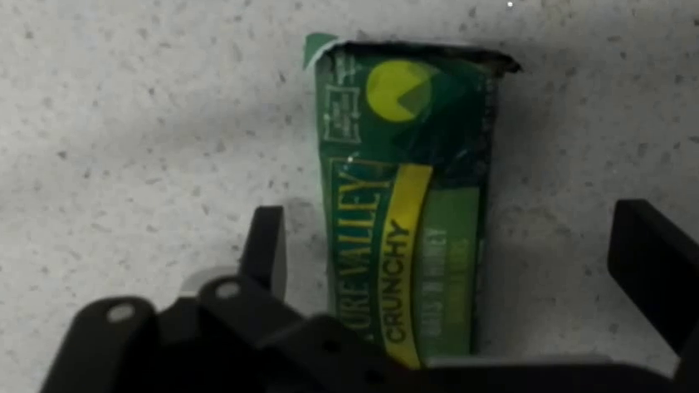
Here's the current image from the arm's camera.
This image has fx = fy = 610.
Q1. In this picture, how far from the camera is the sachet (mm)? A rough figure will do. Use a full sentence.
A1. In camera coordinates, the sachet has a depth of 146 mm.

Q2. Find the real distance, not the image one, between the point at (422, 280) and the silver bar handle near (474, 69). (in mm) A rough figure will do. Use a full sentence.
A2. I don't see any silver bar handle in this image.

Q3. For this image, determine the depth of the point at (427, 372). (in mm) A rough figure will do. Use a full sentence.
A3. The point at (427, 372) has a depth from the camera of 98 mm.

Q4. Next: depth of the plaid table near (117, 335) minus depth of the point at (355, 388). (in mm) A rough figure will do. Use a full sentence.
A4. I can't tell, because I don't see any plaid table.

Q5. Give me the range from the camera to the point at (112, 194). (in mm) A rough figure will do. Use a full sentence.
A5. In camera coordinates, the point at (112, 194) has a depth of 171 mm.

